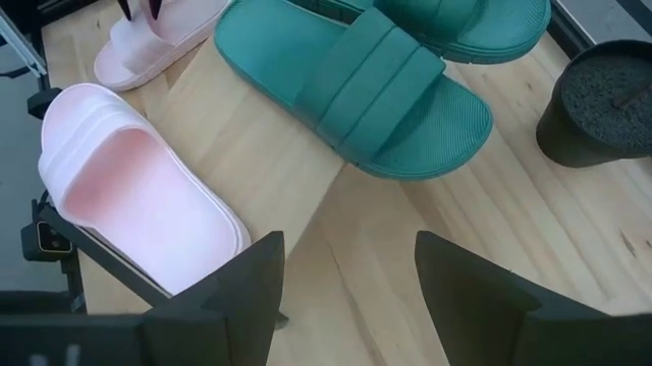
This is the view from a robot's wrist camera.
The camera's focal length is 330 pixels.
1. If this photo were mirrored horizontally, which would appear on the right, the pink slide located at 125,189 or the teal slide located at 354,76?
The pink slide.
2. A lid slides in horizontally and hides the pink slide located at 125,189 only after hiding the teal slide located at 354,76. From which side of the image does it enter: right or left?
Right.
